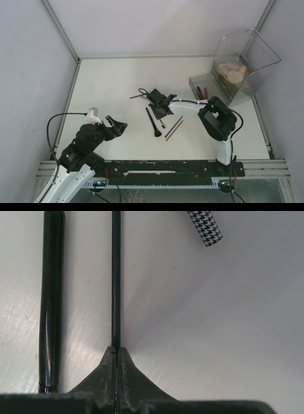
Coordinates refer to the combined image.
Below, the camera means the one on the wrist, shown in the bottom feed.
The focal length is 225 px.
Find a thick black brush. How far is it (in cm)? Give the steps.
Position in the image: (52, 294)
Opposite edges: (41, 298), (61, 299)
Apparent span = sqrt((61 - 41)**2 + (299 - 298)**2) = 20 px
Real span ~ 1.2 cm
Distance from the camera = focal length * real span / apparent span = 225 * 1.2 / 20 = 13.5 cm
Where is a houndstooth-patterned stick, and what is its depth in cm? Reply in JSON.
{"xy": [201, 221], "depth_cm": 11.8}
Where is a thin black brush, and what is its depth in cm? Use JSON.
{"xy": [116, 279], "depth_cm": 13.5}
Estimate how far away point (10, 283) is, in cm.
13.7
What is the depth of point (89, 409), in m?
0.04
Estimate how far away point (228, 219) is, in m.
0.12
